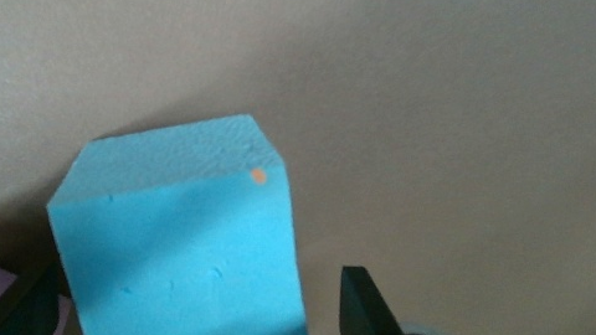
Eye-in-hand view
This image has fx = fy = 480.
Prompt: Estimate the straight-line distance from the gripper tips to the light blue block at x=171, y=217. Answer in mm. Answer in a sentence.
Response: The gap from the gripper tips to the light blue block is around 59mm.

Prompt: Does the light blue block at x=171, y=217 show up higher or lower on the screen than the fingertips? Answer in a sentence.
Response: The light blue block at x=171, y=217 is higher in the picture.

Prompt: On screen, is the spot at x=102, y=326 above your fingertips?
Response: No.

